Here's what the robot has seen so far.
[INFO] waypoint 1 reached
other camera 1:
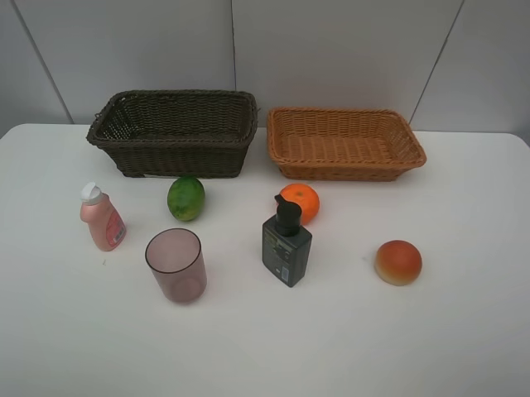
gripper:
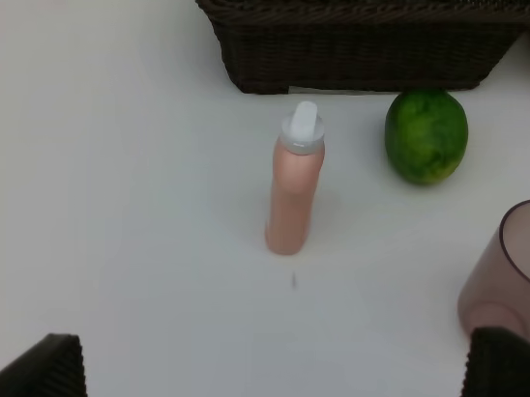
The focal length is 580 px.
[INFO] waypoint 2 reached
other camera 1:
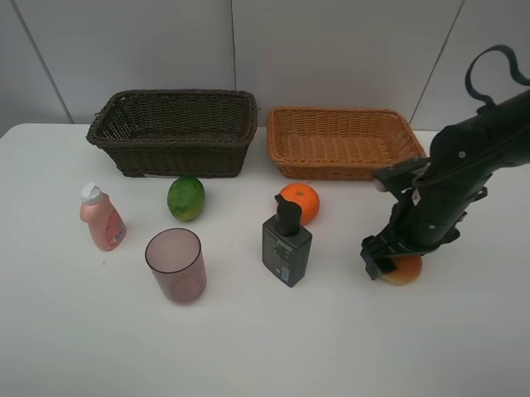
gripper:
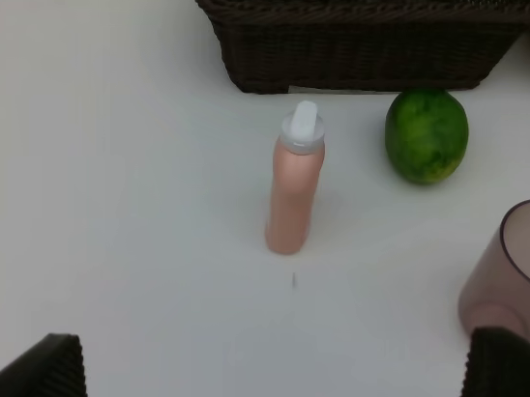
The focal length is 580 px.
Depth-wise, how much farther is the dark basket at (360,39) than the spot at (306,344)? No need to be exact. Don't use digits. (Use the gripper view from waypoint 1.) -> Nine centimetres.
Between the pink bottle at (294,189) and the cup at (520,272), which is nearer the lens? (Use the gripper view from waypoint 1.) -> The cup.
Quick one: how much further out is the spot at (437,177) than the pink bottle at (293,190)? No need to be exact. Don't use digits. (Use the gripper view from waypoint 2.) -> Eight centimetres.
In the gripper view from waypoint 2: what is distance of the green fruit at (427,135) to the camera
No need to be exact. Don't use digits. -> Forty-four centimetres.
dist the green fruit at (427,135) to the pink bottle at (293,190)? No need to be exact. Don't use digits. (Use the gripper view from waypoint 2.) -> Thirteen centimetres.
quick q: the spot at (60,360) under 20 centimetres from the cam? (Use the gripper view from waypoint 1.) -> Yes.
